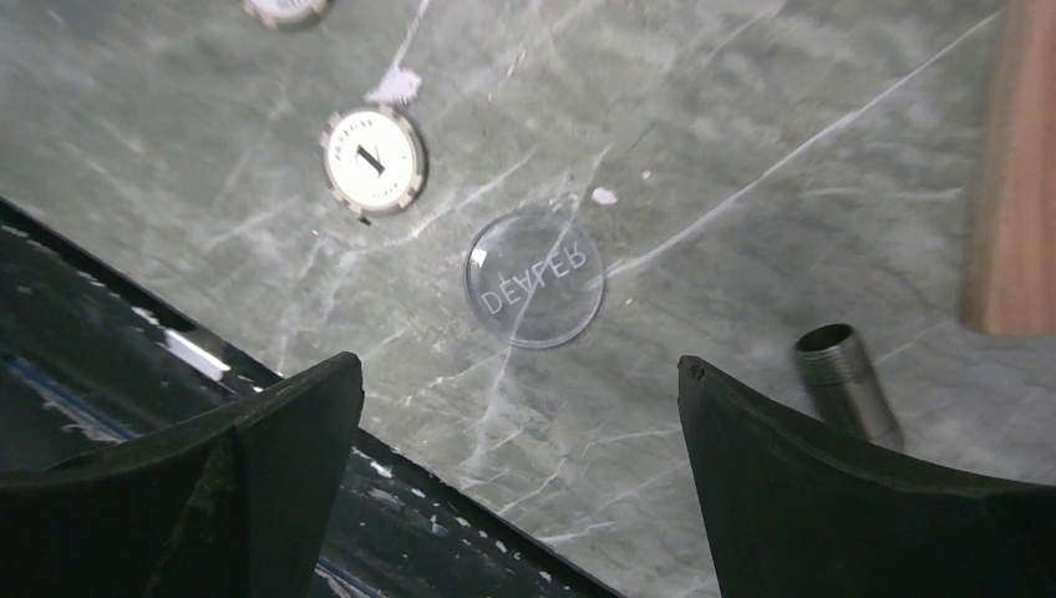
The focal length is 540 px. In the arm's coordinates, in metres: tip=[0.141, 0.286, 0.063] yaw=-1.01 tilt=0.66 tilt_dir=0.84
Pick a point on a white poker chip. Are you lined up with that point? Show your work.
White poker chip: pixel (371, 143)
Spot straight below the gripper: (551, 315)
Offset right in the image: about -0.064 m
Offset up in the image: about 0.060 m
Image right, in the arm's axes = (cos(yaw), sin(yaw)) = (cos(-1.01), sin(-1.01)) = (0.532, -0.847)
Image up, in the arm's axes = (-sin(yaw), cos(yaw)) = (0.847, 0.532)
Move = offset right * image right + offset up * image up = -0.064 * (0.532, -0.847) + 0.060 * (0.847, 0.532) = (0.017, 0.086) m
New position = tip + move = (0.141, 0.286) + (0.017, 0.086) = (0.158, 0.372) m
Distance to move = sqrt(0.017^2 + 0.086^2) = 0.088 m
Lined up (within 0.02 m)? 0.088 >= 0.02, so no
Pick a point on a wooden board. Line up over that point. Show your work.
Wooden board: pixel (1010, 287)
Spot straight below the gripper: (551, 315)
Offset right in the image: about 0.139 m
Offset up in the image: about 0.019 m
Image right, in the arm's axes = (cos(yaw), sin(yaw)) = (cos(-1.01), sin(-1.01)) = (0.532, -0.847)
Image up, in the arm's axes = (-sin(yaw), cos(yaw)) = (0.847, 0.532)
Move = offset right * image right + offset up * image up = 0.139 * (0.532, -0.847) + 0.019 * (0.847, 0.532) = (0.090, -0.108) m
New position = tip + move = (0.141, 0.286) + (0.090, -0.108) = (0.231, 0.178) m
Distance to move = sqrt(0.090^2 + (-0.108)^2) = 0.141 m
Lined up before moving (within 0.02 m)? 0.141 >= 0.02, so no
